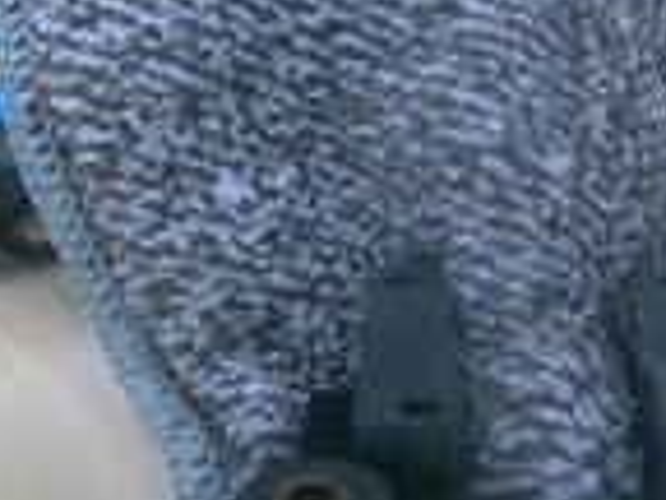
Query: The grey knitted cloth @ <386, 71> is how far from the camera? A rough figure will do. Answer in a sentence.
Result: In camera coordinates, the grey knitted cloth @ <386, 71> has a depth of 0.09m.
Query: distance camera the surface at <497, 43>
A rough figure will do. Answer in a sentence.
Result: In this image, the depth of the surface at <497, 43> is roughly 0.09m.
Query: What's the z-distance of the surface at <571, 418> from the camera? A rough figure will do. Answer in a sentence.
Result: The distance from the camera to the surface at <571, 418> comes out to 0.08m.
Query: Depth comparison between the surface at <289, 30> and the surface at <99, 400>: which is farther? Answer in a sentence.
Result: As for the surface at <289, 30> and the surface at <99, 400>, the farther away is the surface at <99, 400>.
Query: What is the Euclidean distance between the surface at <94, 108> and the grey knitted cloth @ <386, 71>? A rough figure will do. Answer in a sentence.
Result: The distance of the surface at <94, 108> from the grey knitted cloth @ <386, 71> is about 0.03m.
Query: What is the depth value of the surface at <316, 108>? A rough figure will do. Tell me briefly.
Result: The camera is separated from the surface at <316, 108> by 0.09m.
